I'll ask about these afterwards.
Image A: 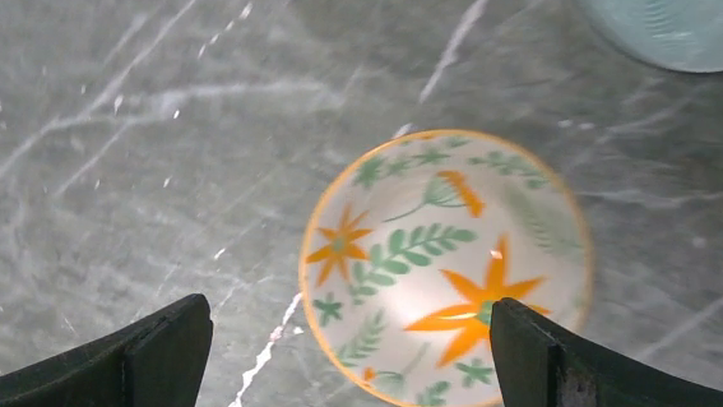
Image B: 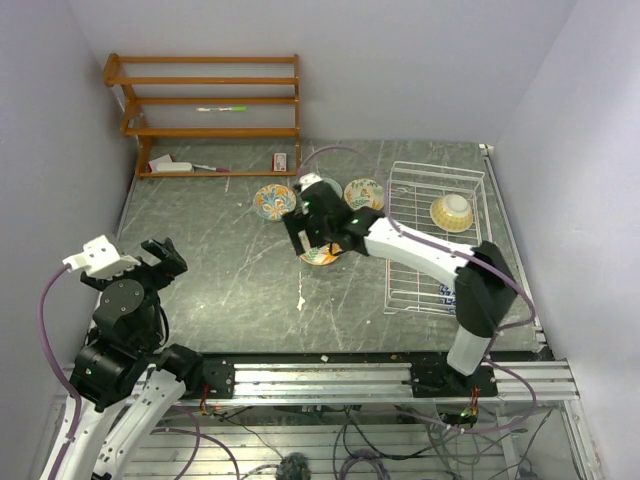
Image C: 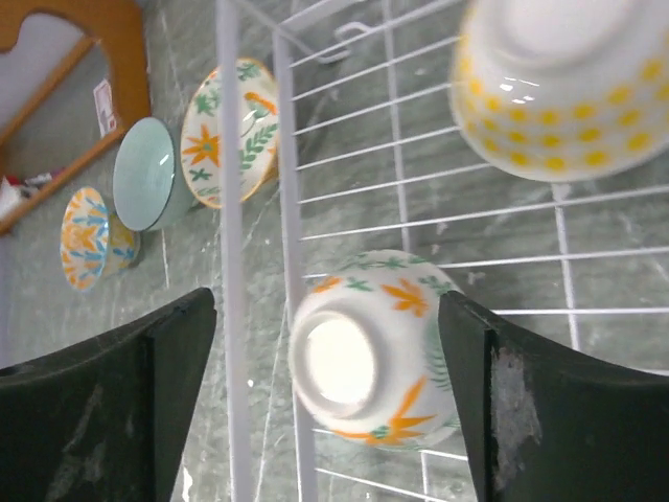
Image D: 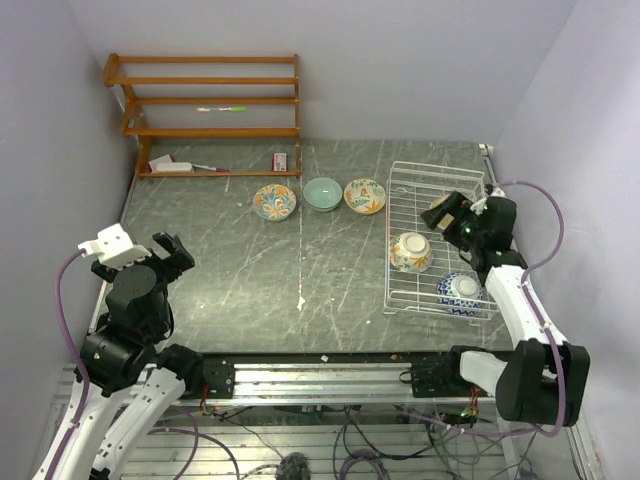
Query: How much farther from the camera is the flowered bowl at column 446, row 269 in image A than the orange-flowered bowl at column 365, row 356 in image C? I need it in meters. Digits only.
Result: 0.058
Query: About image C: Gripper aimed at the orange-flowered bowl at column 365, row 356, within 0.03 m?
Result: No.
